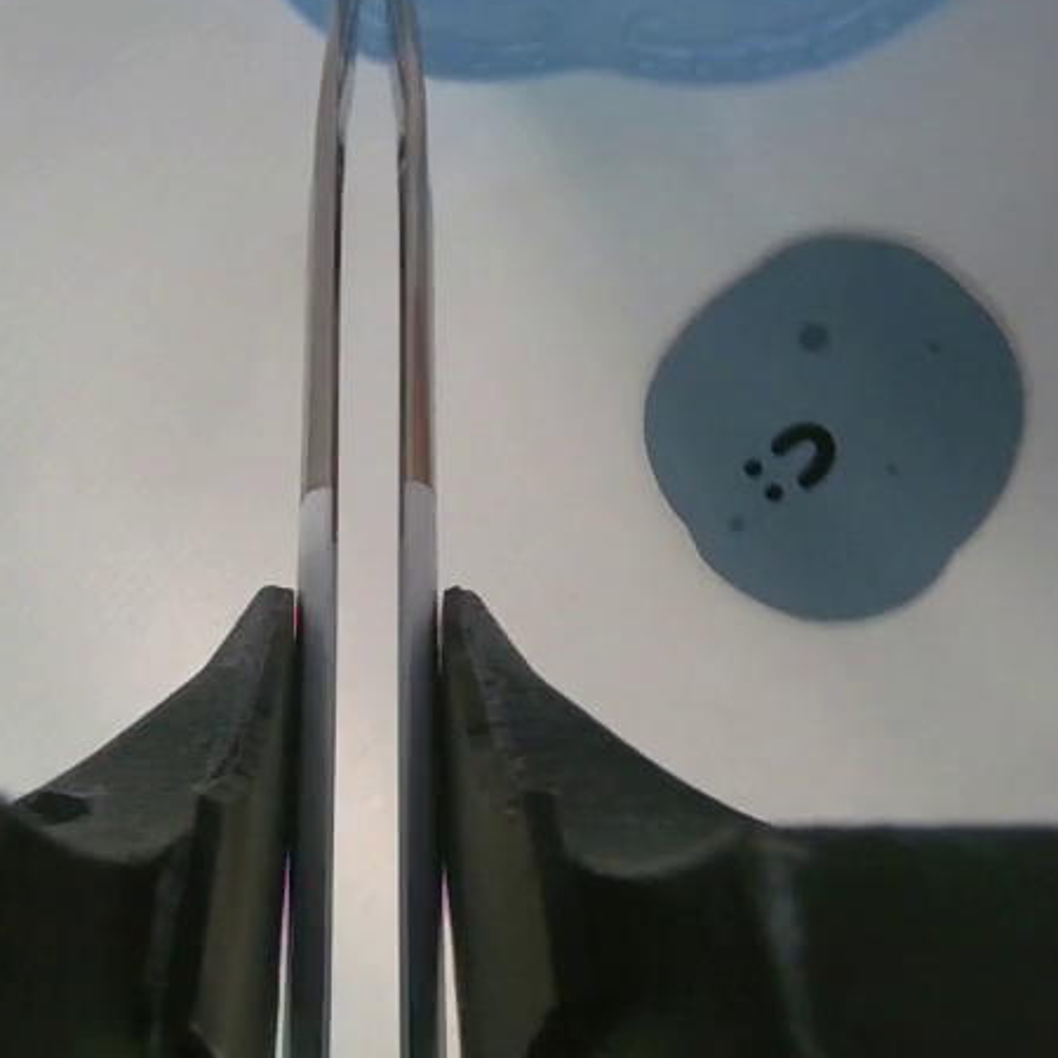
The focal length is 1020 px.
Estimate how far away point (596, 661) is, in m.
0.258
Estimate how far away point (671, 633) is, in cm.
25.3
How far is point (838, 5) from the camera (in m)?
0.219
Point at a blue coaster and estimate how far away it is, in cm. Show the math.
Position in the image: (833, 424)
Edge pixels: (704, 557), (970, 291)
Size in pixels = √((970 − 704)² + (557 − 291)²) = 376 px
Physical size ≈ 8.5 cm
Depth = focal length × physical size ÷ size in pixels = 1020 × 8.5 ÷ 376 = 23.1 cm
